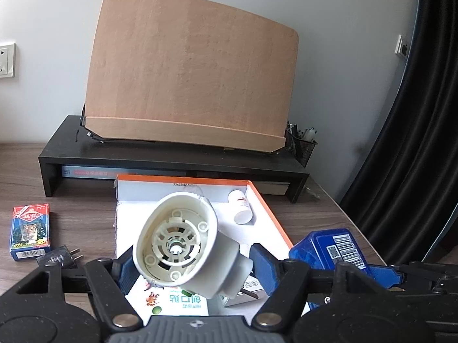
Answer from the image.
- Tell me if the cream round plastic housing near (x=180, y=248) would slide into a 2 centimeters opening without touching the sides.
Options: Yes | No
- No
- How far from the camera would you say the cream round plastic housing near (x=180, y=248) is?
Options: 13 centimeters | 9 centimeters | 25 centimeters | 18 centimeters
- 13 centimeters
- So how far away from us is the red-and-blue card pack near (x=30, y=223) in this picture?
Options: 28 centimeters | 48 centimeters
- 28 centimeters
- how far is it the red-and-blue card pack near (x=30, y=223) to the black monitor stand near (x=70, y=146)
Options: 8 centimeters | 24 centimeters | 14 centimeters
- 14 centimeters
